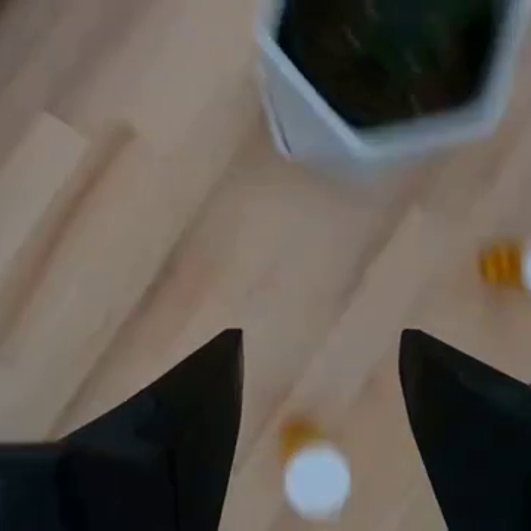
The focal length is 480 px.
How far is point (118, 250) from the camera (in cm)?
35.9
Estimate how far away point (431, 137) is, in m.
0.243
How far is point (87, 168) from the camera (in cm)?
35.3
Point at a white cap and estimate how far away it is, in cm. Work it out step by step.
Position in the image: (317, 484)
Edges: (285, 482), (350, 482)
Size in the image = 350 − 285 = 65 px
Physical size ≈ 4.4 cm
Distance from the camera = focal length × physical size / size in the image = 480 × 4.4 / 65 = 32.5 cm
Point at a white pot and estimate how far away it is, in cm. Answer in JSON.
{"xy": [334, 152], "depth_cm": 26.3}
